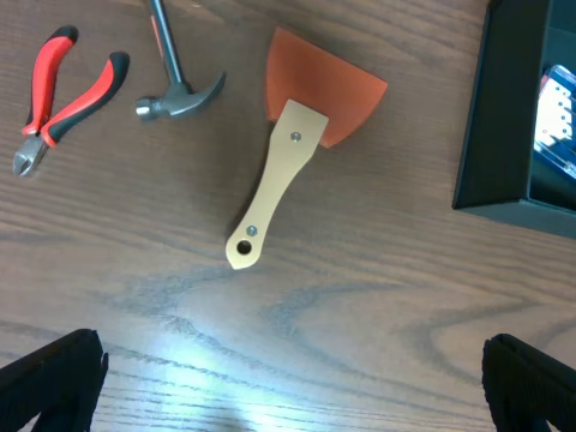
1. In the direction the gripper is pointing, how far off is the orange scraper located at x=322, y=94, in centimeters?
23.6 centimeters forward.
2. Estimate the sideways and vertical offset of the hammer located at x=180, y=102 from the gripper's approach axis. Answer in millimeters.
Move 82 millimeters left and 23 millimeters up.
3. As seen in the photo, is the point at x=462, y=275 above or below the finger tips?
In the photo, the point at x=462, y=275 is above the finger tips.
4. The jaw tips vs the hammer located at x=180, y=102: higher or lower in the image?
The jaw tips are lower in the image.
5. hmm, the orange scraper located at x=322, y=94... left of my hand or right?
Right, judging by the image.
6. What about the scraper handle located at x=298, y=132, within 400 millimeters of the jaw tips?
yes
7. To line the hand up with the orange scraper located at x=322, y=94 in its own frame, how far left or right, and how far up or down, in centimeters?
Shift 2.1 centimeters right and 2.5 centimeters up.
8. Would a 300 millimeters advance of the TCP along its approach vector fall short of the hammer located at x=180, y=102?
no
